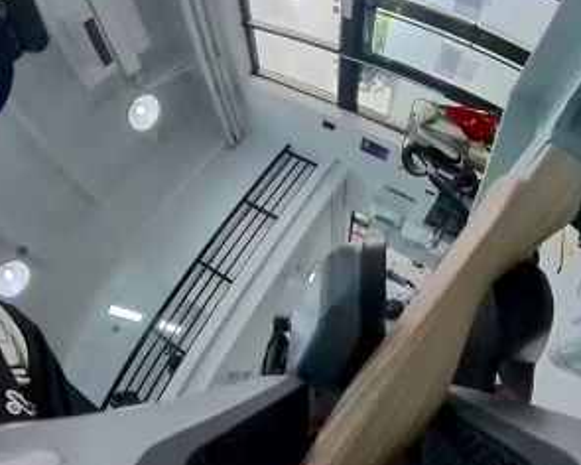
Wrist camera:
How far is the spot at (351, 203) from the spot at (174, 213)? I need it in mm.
I'd say 3447 mm.
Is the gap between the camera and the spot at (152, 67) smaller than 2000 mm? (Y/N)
N.
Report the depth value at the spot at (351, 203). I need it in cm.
Close to 603.9 cm.
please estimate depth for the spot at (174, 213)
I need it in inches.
It's roughly 219.0 in from the lens.
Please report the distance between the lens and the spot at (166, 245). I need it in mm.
The spot at (166, 245) sits about 5399 mm away.
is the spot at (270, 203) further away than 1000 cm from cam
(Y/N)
N.
